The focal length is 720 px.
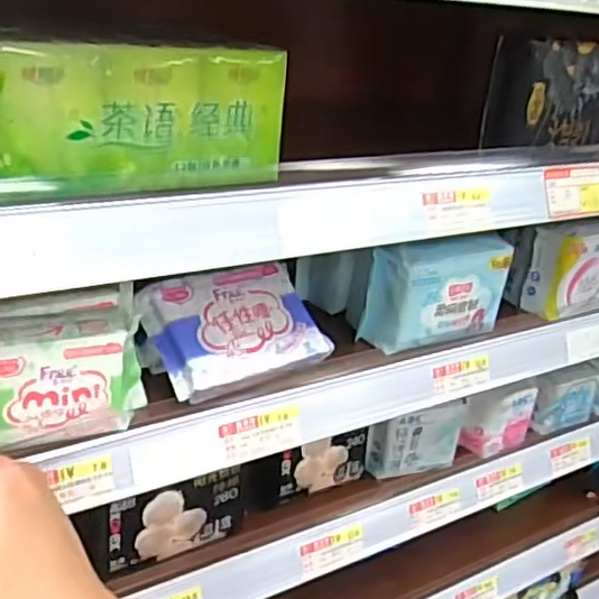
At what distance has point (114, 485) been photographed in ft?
1.46

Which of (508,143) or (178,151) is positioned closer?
(178,151)

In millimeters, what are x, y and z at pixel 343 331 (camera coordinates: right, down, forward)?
(39, 28, 625)

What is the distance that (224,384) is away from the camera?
481mm

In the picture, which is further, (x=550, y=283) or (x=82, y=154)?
(x=550, y=283)

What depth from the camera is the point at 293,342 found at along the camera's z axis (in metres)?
0.53

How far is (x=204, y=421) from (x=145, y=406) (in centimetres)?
4.1

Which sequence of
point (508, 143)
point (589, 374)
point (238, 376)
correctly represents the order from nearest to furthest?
point (238, 376) < point (508, 143) < point (589, 374)

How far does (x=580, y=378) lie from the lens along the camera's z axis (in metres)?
0.79

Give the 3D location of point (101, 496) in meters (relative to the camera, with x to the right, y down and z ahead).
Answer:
(-0.124, 0.123, 0.444)

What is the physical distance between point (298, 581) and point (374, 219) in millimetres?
321

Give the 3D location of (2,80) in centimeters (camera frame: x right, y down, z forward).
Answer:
(-13.8, -10.1, 33.8)

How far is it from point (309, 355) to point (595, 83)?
1.033 feet

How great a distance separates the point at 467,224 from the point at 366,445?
0.25m

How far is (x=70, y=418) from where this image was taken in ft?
1.39

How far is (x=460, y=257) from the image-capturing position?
58.0 centimetres

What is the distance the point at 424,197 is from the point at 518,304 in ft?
0.81

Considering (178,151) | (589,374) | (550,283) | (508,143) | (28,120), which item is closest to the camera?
(28,120)

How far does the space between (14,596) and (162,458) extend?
15.6 cm

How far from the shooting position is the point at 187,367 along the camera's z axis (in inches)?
18.76

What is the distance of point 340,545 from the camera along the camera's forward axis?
617 millimetres

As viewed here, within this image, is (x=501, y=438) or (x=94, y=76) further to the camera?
(x=501, y=438)

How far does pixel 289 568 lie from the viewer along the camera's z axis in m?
0.59
